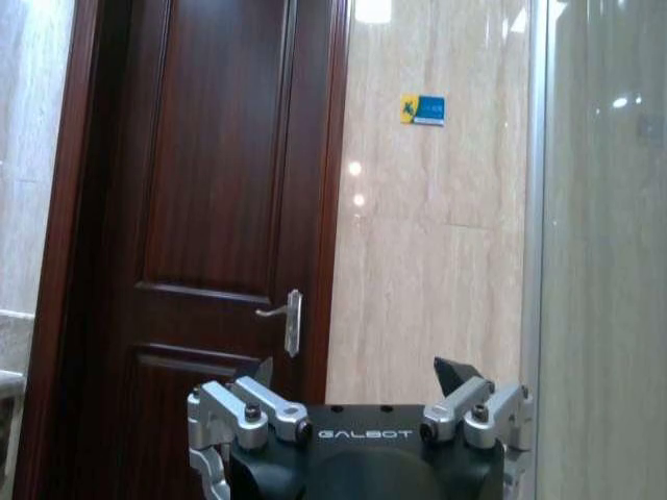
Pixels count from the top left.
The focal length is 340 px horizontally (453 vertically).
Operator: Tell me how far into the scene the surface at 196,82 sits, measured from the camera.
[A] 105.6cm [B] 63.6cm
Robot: A
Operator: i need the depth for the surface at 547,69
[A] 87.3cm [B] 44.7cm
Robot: A
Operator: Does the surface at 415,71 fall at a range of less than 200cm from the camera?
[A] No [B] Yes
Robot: B
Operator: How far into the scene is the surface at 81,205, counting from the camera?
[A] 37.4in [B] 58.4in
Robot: A
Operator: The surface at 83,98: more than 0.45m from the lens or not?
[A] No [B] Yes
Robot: B
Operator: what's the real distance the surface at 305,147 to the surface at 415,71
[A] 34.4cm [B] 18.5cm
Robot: A
